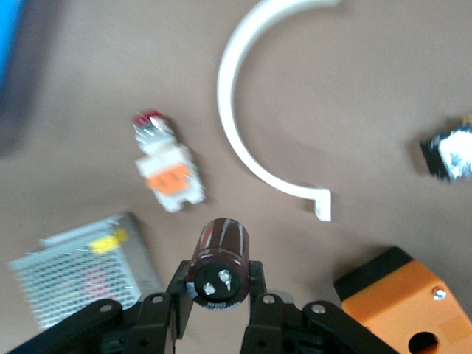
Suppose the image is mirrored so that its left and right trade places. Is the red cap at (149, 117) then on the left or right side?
Right.
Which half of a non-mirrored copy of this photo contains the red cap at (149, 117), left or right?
Left.
